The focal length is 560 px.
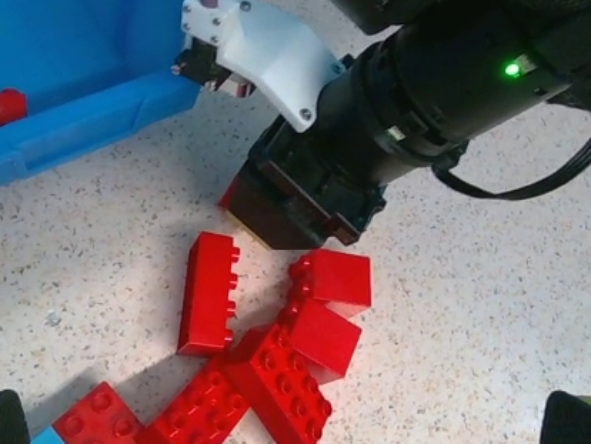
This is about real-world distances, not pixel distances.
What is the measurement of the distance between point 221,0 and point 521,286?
0.312 metres

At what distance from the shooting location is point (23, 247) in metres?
0.299

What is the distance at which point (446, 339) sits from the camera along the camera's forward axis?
1.248 feet

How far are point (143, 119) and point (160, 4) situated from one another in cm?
6.5

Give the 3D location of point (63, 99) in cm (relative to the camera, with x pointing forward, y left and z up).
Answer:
(33.8, 14.4, 7.6)

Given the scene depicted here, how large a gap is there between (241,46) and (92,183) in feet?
0.451

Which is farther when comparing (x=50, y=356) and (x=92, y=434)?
(x=50, y=356)

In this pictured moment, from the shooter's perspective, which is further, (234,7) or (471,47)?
(234,7)

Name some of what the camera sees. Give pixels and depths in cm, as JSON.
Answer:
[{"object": "blue bin", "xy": [50, 137], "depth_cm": 27.9}]

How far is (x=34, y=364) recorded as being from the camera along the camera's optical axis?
27.9 cm

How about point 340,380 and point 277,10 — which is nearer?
point 277,10

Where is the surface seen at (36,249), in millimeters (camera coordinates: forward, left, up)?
(301, 143, -15)

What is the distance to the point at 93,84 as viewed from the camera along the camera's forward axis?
350mm

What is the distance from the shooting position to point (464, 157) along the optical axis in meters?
0.456

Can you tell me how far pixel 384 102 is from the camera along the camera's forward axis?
23.1 centimetres

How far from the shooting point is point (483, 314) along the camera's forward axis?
400 millimetres

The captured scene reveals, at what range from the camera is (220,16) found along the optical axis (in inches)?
9.12

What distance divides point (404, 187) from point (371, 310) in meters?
0.103
